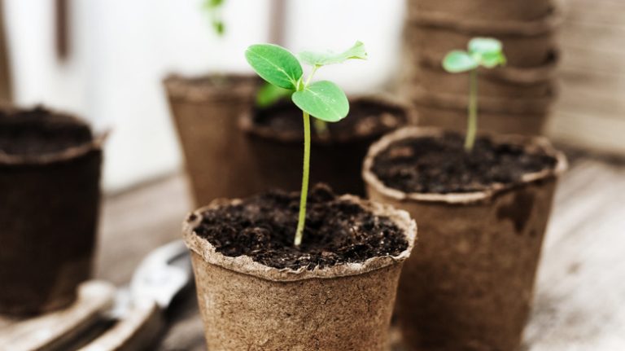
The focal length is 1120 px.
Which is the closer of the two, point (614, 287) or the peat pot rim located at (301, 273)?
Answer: the peat pot rim located at (301, 273)
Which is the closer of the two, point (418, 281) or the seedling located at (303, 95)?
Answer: the seedling located at (303, 95)
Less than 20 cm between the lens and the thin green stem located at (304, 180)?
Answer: no
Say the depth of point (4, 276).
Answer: about 50.3 cm
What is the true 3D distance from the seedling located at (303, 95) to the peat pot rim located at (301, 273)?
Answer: about 5.9 cm
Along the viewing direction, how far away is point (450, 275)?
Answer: about 46.0 cm
